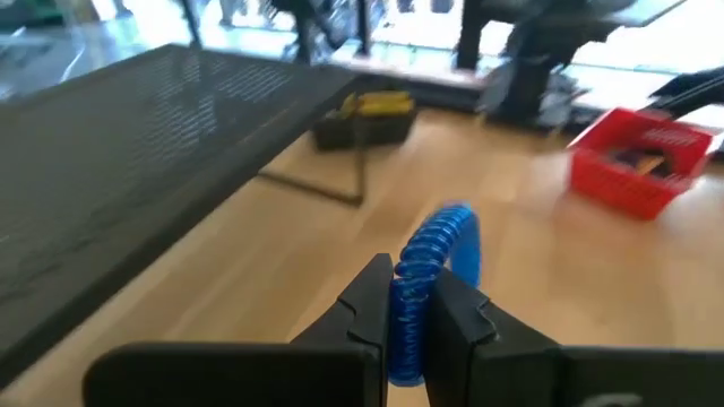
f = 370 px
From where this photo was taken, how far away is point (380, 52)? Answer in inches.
92.8 inches.

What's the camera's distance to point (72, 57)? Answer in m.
3.134 meters.

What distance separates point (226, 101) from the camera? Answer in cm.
27.7 centimeters.

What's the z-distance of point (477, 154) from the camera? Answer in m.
0.492 meters.

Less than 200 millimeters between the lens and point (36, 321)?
Yes.

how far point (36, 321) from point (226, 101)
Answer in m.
0.188 meters.

